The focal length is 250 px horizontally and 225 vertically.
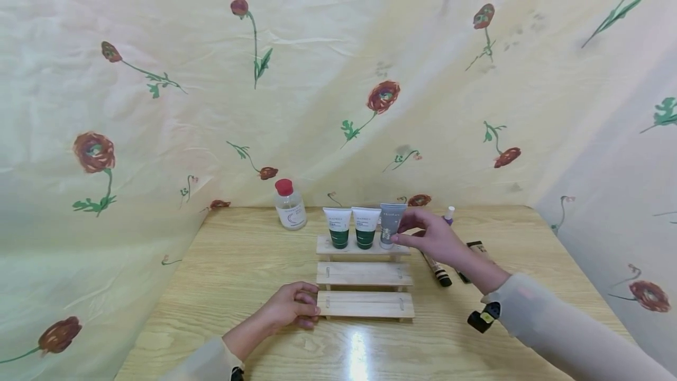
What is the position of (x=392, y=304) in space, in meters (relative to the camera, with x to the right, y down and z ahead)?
(0.128, 0.261, 0.516)

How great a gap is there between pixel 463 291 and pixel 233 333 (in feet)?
1.573

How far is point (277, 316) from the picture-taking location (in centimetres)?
45.7

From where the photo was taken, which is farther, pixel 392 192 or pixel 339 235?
pixel 392 192

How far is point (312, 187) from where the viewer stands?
0.736 meters

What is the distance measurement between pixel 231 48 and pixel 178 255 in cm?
56.8

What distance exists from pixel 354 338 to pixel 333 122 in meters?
0.506

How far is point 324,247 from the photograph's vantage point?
0.548 metres

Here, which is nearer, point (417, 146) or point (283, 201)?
point (417, 146)

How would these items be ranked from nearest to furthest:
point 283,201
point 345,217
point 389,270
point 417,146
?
point 345,217, point 389,270, point 417,146, point 283,201

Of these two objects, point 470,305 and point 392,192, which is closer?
point 470,305

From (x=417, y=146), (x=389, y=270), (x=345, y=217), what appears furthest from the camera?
(x=417, y=146)

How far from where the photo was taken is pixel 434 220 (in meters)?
0.451

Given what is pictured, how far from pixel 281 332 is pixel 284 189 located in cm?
35.1

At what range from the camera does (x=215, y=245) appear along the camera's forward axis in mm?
713

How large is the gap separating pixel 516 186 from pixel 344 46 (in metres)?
0.589

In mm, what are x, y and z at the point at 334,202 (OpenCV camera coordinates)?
(14, 40, 784)

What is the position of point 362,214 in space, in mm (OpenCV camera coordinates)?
(60, 49, 469)

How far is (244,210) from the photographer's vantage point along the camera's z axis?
2.743ft

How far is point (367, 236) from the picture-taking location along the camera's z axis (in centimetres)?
50.2

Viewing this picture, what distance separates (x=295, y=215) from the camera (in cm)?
69.0

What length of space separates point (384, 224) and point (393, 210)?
0.044 metres

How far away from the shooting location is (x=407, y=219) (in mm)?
498
